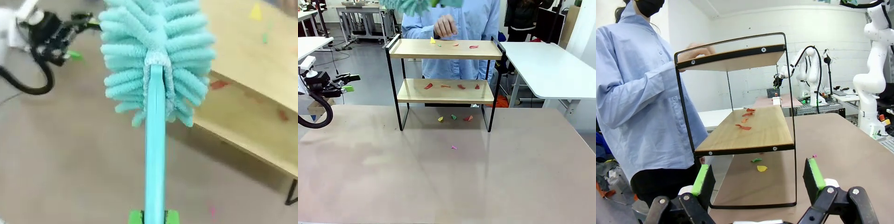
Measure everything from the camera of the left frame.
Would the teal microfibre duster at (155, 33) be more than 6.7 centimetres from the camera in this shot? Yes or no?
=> yes
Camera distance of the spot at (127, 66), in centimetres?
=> 15.5 centimetres
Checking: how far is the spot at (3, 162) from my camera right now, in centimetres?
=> 71.4 centimetres
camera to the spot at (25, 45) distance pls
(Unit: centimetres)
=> 64.1 centimetres
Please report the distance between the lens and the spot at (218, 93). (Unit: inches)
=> 23.4 inches
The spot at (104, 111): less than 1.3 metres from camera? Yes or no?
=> yes
